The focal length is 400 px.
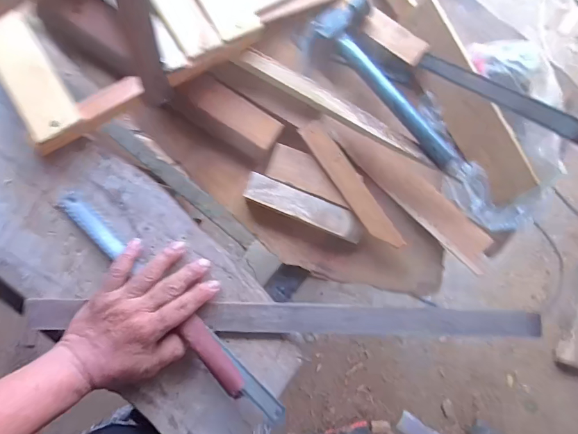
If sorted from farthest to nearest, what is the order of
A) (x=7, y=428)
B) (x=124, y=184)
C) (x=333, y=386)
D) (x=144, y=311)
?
(x=333, y=386)
(x=124, y=184)
(x=144, y=311)
(x=7, y=428)

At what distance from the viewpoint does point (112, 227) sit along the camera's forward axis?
0.409m

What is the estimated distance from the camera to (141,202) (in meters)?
0.422

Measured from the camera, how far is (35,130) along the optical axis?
38.4 centimetres

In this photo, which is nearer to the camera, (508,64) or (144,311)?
(144,311)

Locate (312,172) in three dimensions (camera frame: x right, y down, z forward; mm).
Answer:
(28, -52, 478)

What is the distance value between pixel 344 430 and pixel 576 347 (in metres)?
0.758

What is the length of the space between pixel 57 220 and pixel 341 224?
30.6 cm

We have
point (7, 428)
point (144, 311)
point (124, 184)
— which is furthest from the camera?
point (124, 184)

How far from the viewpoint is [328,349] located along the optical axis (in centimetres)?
119.8

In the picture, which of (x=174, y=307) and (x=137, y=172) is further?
(x=137, y=172)

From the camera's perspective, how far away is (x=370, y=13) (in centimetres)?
50.7

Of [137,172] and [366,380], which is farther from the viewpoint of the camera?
[366,380]

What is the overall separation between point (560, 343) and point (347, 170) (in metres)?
1.176

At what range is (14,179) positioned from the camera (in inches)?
16.13

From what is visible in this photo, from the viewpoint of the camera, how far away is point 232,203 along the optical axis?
49.5 centimetres

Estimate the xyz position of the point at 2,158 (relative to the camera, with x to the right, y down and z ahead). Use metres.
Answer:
(-0.290, -0.059, 0.408)

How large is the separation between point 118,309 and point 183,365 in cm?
9.4

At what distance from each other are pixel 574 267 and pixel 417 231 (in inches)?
43.78

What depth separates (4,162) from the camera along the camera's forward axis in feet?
1.340

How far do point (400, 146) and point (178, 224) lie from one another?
26.0 centimetres

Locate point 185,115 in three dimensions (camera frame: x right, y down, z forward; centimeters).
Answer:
(-12.2, -11.9, 47.5)

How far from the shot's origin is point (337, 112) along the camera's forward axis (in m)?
0.464
